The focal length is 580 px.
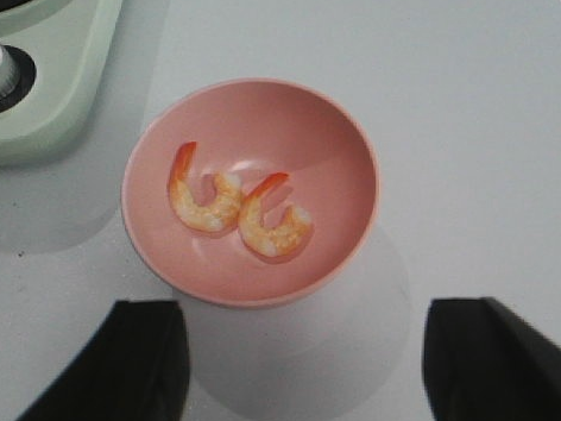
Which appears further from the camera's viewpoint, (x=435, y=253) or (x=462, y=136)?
(x=462, y=136)

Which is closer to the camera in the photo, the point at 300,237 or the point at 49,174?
the point at 300,237

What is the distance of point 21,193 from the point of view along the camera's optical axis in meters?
0.376

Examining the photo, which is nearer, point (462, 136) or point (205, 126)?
point (205, 126)

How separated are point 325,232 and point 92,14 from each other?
19.6 centimetres

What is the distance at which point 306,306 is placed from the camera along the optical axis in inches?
13.29

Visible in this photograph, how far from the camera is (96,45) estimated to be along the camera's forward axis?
0.359 metres

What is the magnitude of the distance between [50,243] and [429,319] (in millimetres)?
301

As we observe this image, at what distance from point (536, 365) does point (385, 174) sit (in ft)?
0.955

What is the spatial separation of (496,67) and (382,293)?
188 mm

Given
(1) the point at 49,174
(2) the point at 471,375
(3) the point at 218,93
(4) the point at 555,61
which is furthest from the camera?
(4) the point at 555,61

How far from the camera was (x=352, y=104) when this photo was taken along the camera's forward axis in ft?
1.305

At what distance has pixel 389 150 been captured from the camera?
14.97 inches

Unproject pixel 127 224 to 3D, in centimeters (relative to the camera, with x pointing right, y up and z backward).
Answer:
(-7.6, -0.7, -29.5)

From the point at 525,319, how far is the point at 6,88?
12.51 inches

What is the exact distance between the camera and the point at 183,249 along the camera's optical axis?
33.1cm

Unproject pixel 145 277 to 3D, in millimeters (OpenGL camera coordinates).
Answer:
(-79, -39, -349)

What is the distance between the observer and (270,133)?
1.155ft

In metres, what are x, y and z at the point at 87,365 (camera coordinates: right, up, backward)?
(-0.030, -0.024, -0.094)

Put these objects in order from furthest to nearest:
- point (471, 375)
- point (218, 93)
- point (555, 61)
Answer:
1. point (555, 61)
2. point (218, 93)
3. point (471, 375)

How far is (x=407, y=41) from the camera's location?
0.420m

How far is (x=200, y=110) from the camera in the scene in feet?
1.102

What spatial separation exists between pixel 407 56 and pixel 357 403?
0.240 meters
